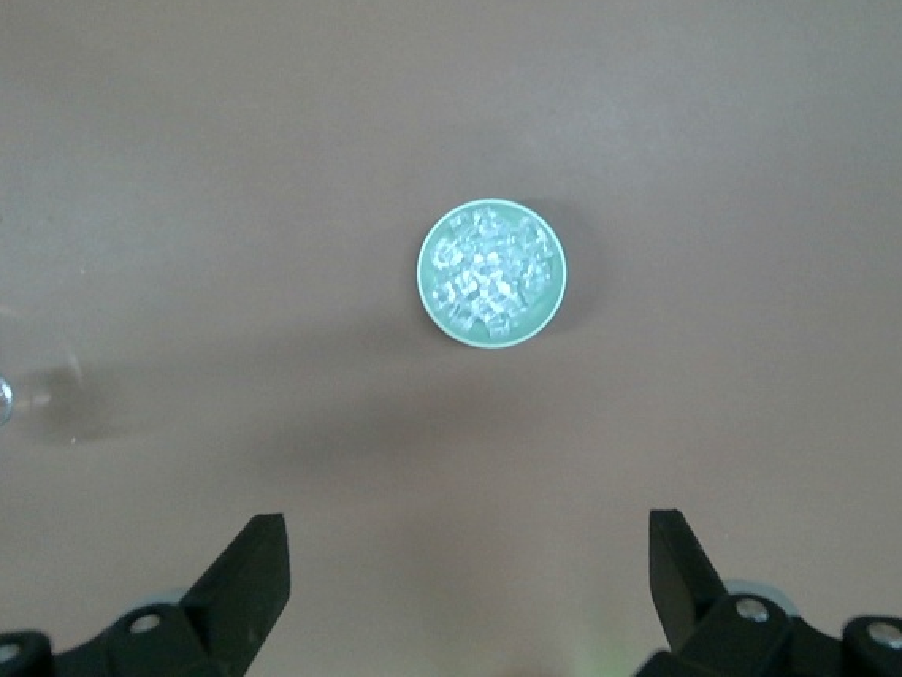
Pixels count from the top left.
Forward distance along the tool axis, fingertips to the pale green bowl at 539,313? 39.6cm
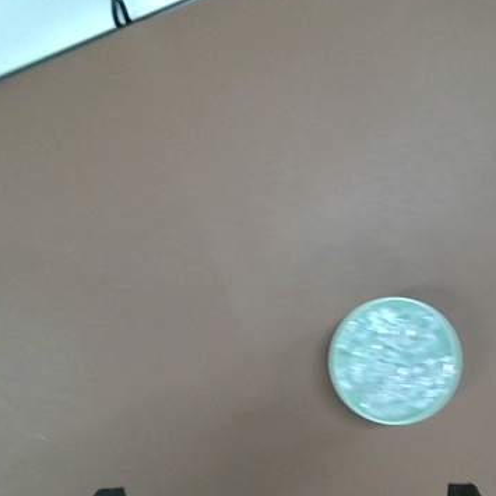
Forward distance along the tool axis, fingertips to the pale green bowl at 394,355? 41.1cm
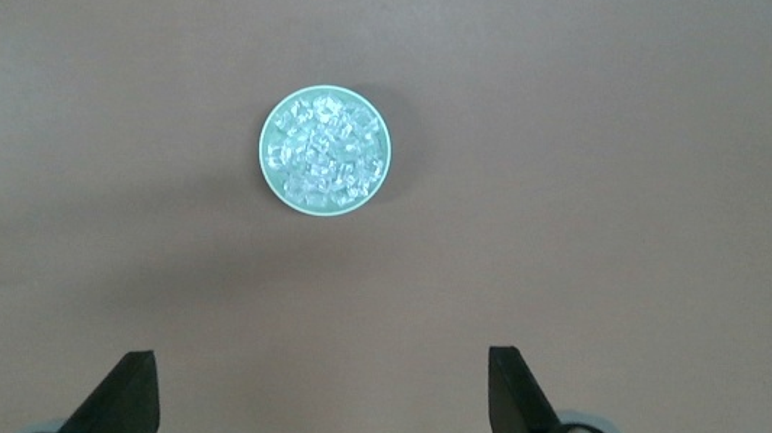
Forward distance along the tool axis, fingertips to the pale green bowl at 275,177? 41.7cm
